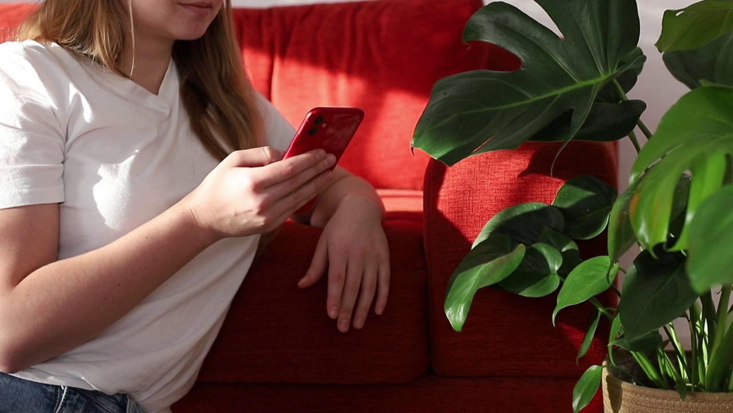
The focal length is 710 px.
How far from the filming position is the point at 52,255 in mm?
884

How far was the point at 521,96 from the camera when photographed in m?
0.95

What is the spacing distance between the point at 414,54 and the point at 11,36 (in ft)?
2.82

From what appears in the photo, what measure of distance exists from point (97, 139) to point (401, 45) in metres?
0.90

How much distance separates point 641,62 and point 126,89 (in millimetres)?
694

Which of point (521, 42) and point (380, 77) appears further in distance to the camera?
point (380, 77)

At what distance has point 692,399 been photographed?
86cm

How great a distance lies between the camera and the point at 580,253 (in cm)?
105

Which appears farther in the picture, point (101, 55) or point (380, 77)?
point (380, 77)

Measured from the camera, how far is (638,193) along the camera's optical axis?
536mm

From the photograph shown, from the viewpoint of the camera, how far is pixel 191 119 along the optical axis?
108 cm

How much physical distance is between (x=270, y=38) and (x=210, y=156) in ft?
2.75

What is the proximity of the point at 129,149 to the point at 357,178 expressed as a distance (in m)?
0.43

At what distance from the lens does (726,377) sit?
89cm

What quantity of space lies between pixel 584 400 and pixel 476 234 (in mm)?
282

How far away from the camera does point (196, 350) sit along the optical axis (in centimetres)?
104

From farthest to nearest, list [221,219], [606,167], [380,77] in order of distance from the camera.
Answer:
1. [380,77]
2. [606,167]
3. [221,219]

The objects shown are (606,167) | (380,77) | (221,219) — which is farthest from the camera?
(380,77)

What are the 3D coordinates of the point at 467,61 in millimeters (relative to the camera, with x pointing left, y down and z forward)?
(-237, -340, 1655)

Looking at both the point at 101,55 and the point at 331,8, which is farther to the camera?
the point at 331,8

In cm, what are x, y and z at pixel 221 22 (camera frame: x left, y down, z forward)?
(24, -30, 117)

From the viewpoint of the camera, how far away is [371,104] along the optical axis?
66.2 inches

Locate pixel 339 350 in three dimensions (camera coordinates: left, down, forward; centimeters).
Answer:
(4, 22, 107)
